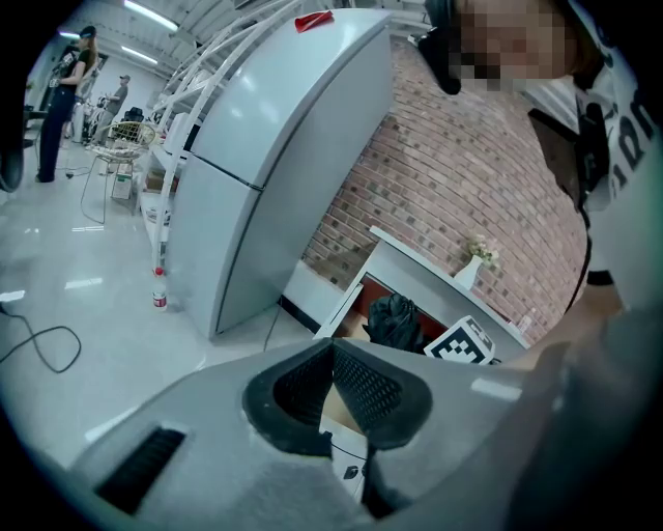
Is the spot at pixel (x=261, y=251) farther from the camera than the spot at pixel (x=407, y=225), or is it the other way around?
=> The spot at pixel (x=407, y=225)
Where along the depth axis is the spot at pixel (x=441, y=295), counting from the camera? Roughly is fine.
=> 0.30 m
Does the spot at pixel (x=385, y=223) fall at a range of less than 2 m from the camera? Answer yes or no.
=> Yes
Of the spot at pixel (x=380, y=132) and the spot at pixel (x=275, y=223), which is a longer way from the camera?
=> The spot at pixel (x=380, y=132)
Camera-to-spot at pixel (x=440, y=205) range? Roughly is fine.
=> 0.72 m
